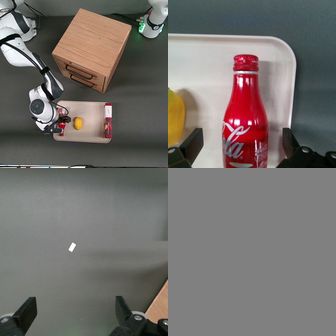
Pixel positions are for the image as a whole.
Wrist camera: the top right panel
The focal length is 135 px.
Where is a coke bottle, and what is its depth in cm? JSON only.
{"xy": [245, 120], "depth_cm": 13.5}
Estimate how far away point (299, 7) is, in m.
0.179
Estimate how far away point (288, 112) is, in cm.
17.5
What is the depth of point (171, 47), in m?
0.200
